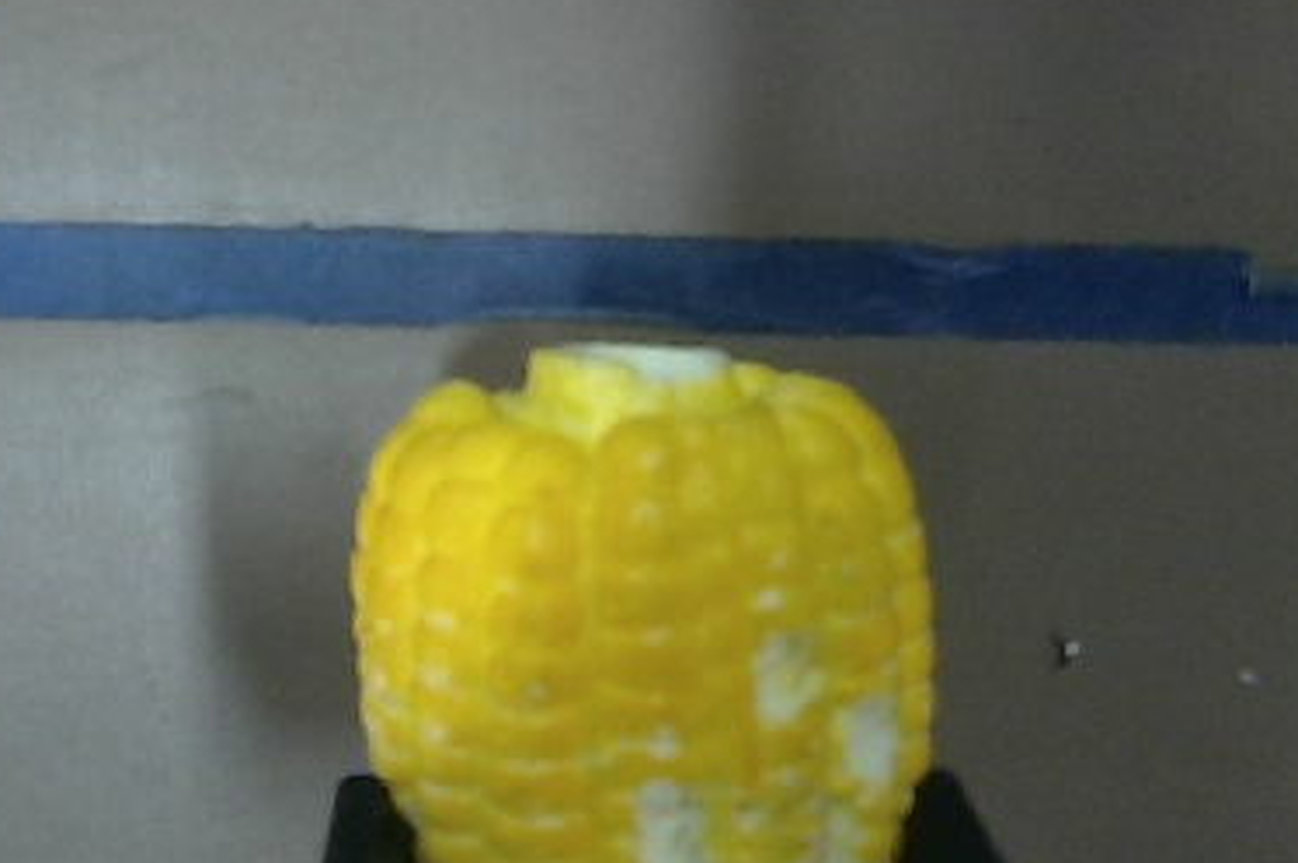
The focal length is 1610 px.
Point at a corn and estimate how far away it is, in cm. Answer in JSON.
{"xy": [642, 607], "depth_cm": 12.0}
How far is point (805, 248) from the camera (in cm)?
16.5
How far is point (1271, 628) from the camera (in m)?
0.170
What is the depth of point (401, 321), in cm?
16.6
